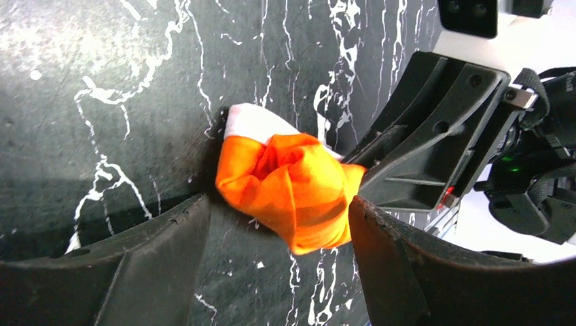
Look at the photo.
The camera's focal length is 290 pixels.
### What distance is the orange cloth at column 282, row 181 from the camera at, in millimeters? Roughly is fine. Number only.
135

